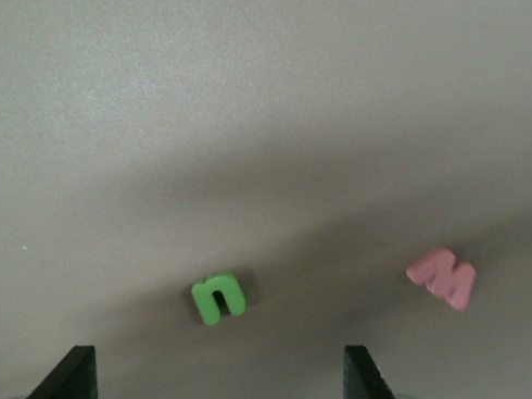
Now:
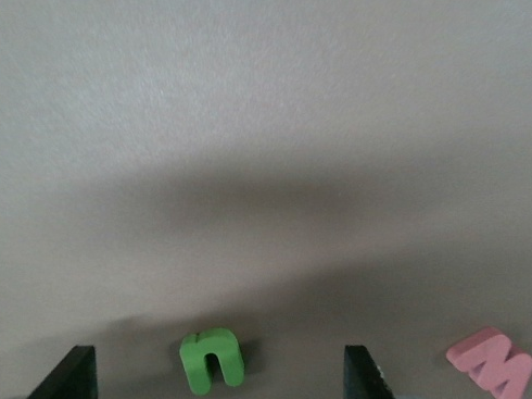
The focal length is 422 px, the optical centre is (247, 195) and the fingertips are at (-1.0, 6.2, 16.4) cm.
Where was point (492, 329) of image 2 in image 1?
[440, 248]
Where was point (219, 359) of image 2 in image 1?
[224, 295]
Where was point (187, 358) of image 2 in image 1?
[198, 295]
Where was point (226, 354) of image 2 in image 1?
[229, 291]
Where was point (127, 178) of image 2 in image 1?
[134, 158]
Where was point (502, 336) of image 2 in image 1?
[447, 252]
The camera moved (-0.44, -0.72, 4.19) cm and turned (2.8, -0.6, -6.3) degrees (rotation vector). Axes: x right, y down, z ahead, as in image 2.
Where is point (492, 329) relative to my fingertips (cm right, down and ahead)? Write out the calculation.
Match in image 1: (440, 248)
Lens distortion: small
Corrected for the turn = (440, 248) rotated by (-2.8, 0.6, 6.3) degrees = (439, 291)
Disparity in x = 439 - 492 = -53 px
Pixels from centre = 439 - 247 = 192 px
Depth = (focal length · move right - pixels from centre · move ahead) / disparity = (422 · (-0.44) - 192 · 4.19) / (-53) = (-185.68 - 804.48) / (-53) = -990.16 / (-53) = 18.7 cm
Right of the camera ≈ 11.0 cm
Down from the camera ≈ 6.0 cm
Offset = (right, down, depth) - fingertips = (11.0, 6.0, 18.7) - (-1.0, 6.2, 16.4) = (12.0, -0.2, 2.3) cm
Would closing now pinch that exact spot? no
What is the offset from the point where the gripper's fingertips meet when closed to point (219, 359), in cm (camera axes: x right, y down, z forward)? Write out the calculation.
Match in image 1: (224, 295)
Lens distortion: small
Corrected for the turn = (224, 295) rotated by (-2.8, 0.6, 6.3) degrees = (216, 314)
Disparity in y = 314 - 359 = -45 px
Pixels from centre = 314 - 195 = 119 px
Depth = (focal length · move down - pixels from centre · move ahead) / disparity = (422 · (-0.72) - 119 · 4.19) / (-45) = (-303.84 - 498.61) / (-45) = -802.45 / (-45) = 17.8 cm
Right of the camera = (x - centre x) · depth / focal length = (219 - 247) · 17.8 / 422 = -1.2 cm
Down from the camera = (y - centre y) · depth / focal length = (359 - 195) · 17.8 / 422 = 6.9 cm
Offset = (right, down, depth) - fingertips = (-1.2, 6.9, 17.8) - (-1.0, 6.2, 16.4) = (-0.2, 0.7, 1.4) cm
Would closing now pinch that exact spot? maybe
